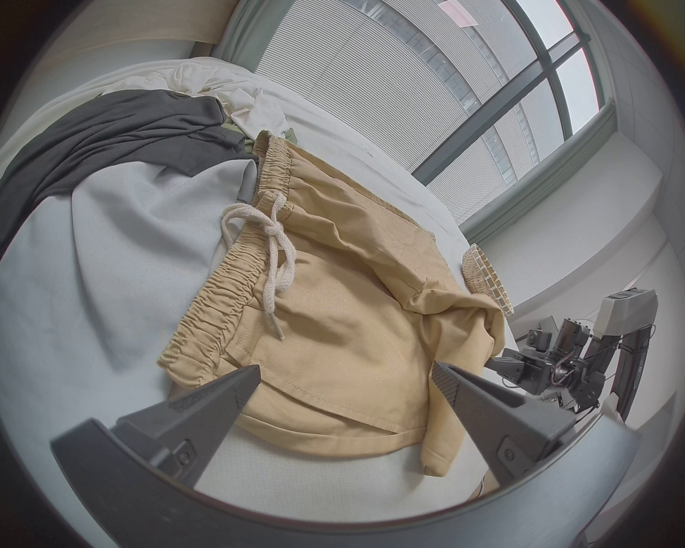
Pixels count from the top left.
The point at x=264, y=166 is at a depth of 164 mm.
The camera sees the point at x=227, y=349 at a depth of 94 mm.
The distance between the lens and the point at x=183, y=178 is 118 mm.
